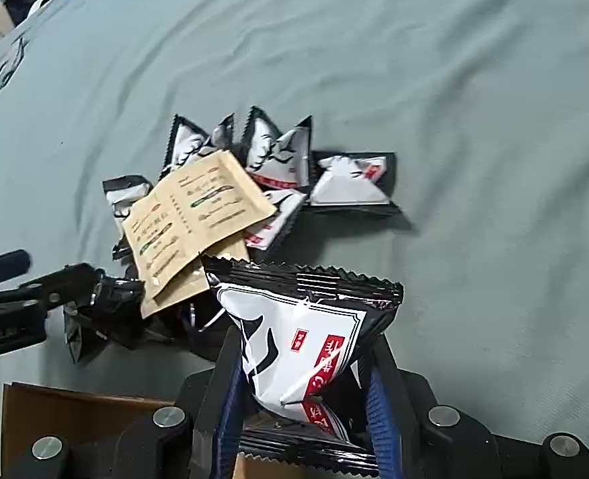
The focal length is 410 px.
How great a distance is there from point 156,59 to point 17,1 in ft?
5.935

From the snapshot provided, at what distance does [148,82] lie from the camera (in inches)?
15.77

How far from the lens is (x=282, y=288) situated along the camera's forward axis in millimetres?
110

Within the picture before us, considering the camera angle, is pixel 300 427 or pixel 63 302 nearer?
pixel 300 427

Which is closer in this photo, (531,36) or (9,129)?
(531,36)

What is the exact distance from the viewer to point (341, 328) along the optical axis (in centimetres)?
10.0

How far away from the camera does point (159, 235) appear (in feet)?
0.824

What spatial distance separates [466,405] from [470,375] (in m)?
0.016

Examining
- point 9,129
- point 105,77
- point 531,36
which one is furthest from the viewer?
point 9,129

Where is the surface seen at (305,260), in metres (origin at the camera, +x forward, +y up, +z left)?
(0.250, -0.012, -0.007)

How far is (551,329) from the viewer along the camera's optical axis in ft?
0.595

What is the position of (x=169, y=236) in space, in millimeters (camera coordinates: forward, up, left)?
(247, 2, 77)

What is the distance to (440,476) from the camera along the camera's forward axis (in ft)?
0.217

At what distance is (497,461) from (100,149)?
0.414 meters

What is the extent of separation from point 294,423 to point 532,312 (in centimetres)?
15.4

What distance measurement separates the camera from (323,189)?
234 mm

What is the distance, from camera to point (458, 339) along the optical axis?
200 millimetres

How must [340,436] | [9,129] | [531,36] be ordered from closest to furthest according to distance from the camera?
[340,436] < [531,36] < [9,129]

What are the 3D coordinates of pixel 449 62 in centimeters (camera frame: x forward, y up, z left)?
(27.4, 13.1, -11.5)

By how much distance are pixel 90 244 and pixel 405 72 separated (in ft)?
0.954

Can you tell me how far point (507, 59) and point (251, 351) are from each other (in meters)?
0.281

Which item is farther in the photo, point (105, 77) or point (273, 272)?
point (105, 77)

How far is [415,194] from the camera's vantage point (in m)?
0.242
